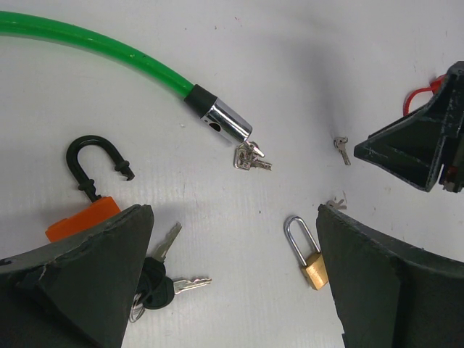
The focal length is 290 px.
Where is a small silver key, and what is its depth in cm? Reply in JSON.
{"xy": [183, 286], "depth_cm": 21.3}
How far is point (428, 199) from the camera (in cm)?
41.5
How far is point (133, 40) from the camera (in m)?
0.212
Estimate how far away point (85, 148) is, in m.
0.189
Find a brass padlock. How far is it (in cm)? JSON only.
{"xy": [313, 267], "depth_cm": 27.1}
